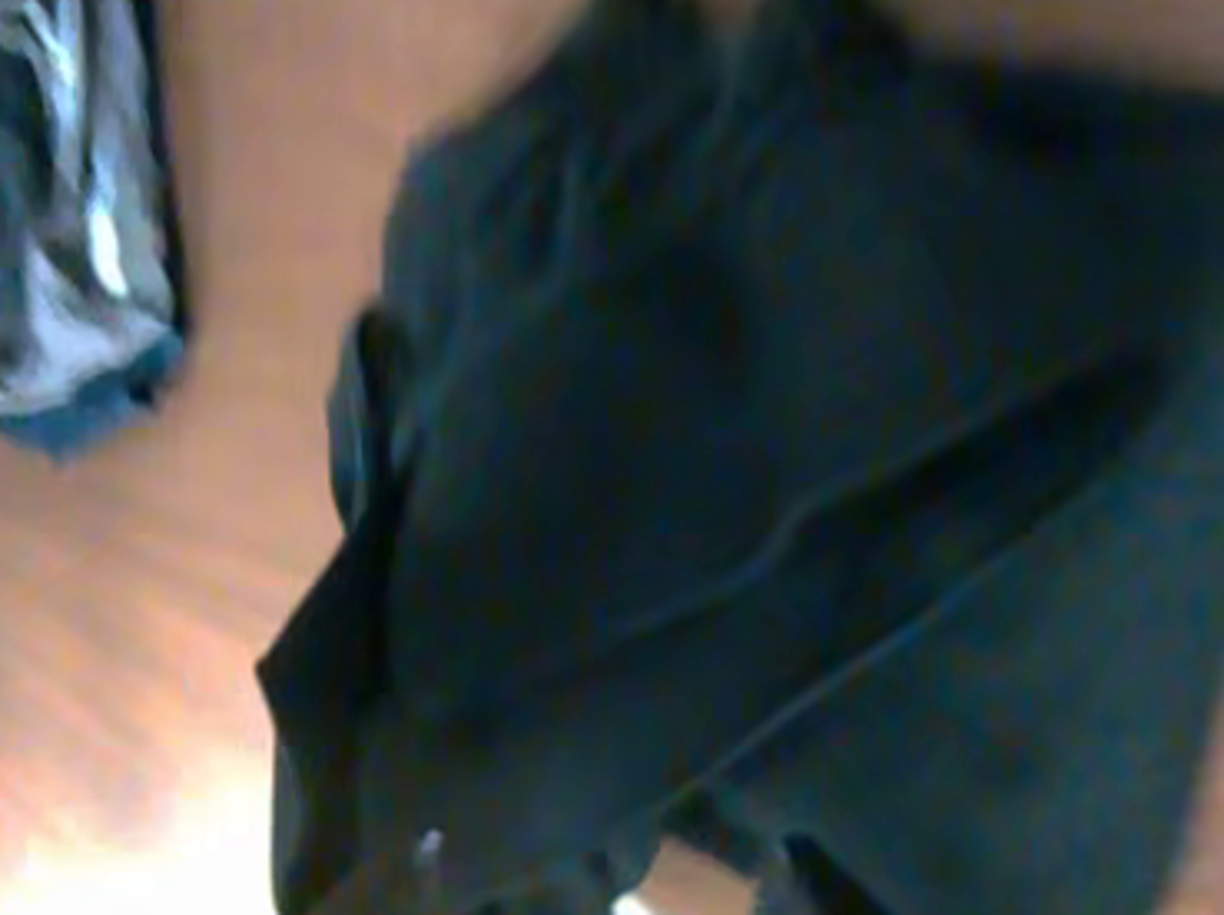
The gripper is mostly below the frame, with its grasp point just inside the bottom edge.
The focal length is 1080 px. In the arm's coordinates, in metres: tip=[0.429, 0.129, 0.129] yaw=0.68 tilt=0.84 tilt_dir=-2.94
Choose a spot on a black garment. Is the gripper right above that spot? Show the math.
Black garment: at (824, 356)
Spot straight below the gripper: (1128, 651)
Offset right in the image ≈ -0.054 m
Offset up in the image ≈ 0.051 m
Image right, in the arm's axes = (cos(yaw), sin(yaw)) = (cos(0.68), sin(0.68)) = (0.778, 0.629)
Image up, in the arm's axes = (-sin(yaw), cos(yaw)) = (-0.629, 0.778)
Move = offset right * image right + offset up * image up = -0.054 * (0.778, 0.629) + 0.051 * (-0.629, 0.778) = (-0.074, 0.006) m
New position = tip + move = (0.429, 0.129) + (-0.074, 0.006) = (0.355, 0.135) m
Length of the move = sqrt((-0.074)^2 + 0.006^2) = 0.074 m
Lined up (within 0.02 m)? 0.074 >= 0.02, so no
